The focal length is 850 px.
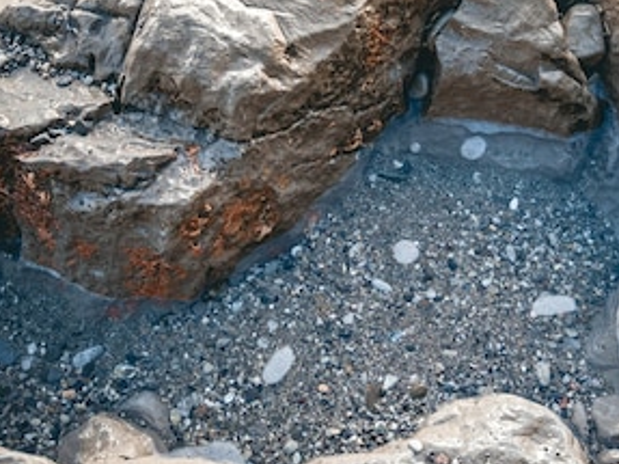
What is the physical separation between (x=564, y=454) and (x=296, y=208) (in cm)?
148

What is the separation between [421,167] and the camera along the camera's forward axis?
3912 mm

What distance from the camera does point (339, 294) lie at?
3689mm

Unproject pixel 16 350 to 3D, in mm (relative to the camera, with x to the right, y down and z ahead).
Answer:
(-1194, 478, 3667)

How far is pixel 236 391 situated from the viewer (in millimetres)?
3538

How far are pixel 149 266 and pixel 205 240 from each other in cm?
25

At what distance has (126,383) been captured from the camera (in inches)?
142

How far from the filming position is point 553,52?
3687 mm

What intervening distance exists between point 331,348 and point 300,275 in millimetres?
353

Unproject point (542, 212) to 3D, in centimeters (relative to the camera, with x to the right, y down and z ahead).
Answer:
(107, -9, 381)

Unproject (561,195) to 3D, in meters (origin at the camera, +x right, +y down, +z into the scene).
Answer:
(1.17, -0.17, 3.85)

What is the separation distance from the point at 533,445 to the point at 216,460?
47.6 inches

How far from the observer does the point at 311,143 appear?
11.9ft

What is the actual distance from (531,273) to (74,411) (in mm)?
1985

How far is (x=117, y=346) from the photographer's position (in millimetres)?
3656

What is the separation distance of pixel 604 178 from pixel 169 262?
6.52 ft

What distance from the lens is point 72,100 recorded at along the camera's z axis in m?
3.53

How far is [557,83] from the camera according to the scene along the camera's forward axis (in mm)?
3714
